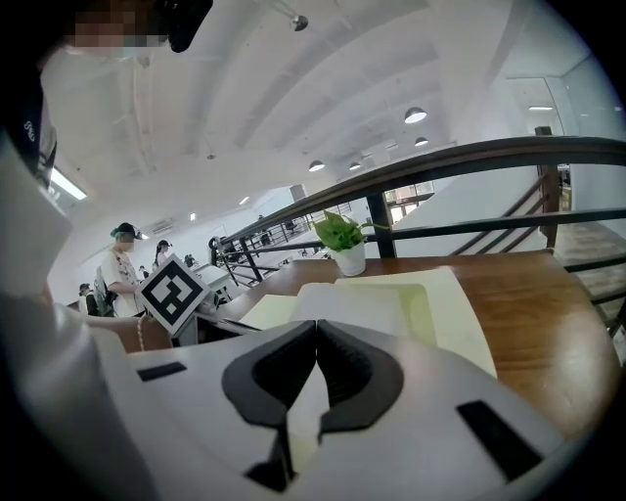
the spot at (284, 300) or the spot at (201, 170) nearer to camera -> the spot at (284, 300)
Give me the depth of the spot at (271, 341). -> 7 cm
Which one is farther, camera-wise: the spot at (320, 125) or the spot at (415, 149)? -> the spot at (415, 149)
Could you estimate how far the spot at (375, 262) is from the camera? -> 48 cm
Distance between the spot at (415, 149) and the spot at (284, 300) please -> 664 cm
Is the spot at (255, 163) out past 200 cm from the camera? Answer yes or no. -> yes
